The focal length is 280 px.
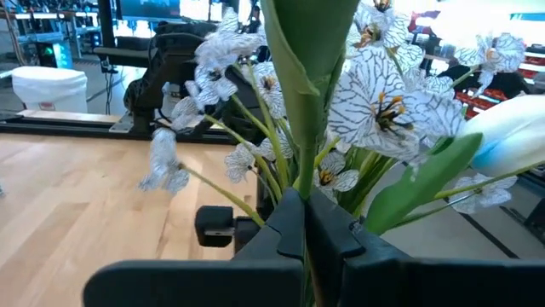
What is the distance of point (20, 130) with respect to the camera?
0.726 meters

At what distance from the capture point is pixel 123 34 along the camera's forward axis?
1264mm

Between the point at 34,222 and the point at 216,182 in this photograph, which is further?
the point at 216,182

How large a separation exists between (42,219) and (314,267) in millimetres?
555

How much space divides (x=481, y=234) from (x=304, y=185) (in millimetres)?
2859

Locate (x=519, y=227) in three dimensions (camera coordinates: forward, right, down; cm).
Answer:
(246.8, 221.7, 63.4)

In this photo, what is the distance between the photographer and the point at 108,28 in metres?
1.230

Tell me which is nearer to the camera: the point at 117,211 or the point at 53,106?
the point at 117,211

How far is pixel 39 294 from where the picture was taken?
340mm

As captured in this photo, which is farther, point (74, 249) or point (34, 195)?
point (34, 195)

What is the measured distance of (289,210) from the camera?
0.269 feet

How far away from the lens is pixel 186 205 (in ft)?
1.781

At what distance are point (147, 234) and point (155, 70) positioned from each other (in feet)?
1.134

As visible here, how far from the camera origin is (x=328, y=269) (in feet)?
0.224

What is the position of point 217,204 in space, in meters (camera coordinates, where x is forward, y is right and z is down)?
(0.562, -0.117, 0.096)

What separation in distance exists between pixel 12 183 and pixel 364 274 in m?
0.717

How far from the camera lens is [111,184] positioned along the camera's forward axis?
57.2 cm
